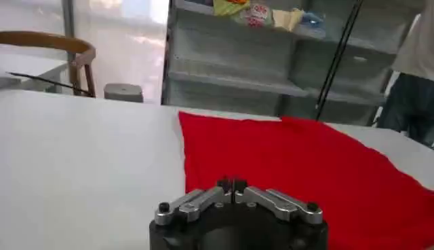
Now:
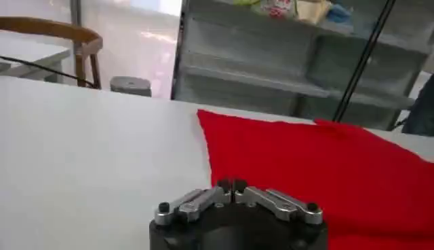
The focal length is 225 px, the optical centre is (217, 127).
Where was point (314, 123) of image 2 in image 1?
[280, 120]
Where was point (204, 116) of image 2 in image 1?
[183, 118]
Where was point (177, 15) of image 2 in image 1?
[164, 26]
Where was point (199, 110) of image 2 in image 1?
[179, 112]
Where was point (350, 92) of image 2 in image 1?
[326, 91]
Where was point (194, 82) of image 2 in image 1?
[183, 87]
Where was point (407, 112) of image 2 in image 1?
[381, 108]
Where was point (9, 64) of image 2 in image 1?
[19, 79]
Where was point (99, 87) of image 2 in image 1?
[93, 94]
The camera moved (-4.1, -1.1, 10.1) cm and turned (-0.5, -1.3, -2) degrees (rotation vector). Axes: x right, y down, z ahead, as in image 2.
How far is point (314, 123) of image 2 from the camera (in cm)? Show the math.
Match in image 1: (280, 120)
Lens distortion: small
With the camera's turn undone = (280, 120) rotated by (0.5, 1.3, 2) degrees = (286, 120)
Disparity in x = 286 − 314 = -28 px
Pixels from centre = 286 − 217 = 69 px
Depth = (focal length × move right − pixels from centre × move ahead) ÷ disparity = (225 × (-4.1) − 69 × 10.1) ÷ (-28) = (-922.5 − 696.9) ÷ (-28) = -1619.4 ÷ (-28) = 57.8 cm
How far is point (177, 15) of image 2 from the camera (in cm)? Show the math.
Match in image 1: (164, 26)
Lens distortion: small
With the camera's turn undone = (164, 26) rotated by (0.5, 1.3, 2) degrees = (173, 22)
Disparity in y = 22 − 15 = 7 px, too small to triangulate
Depth by eye ≈ 156.2 cm
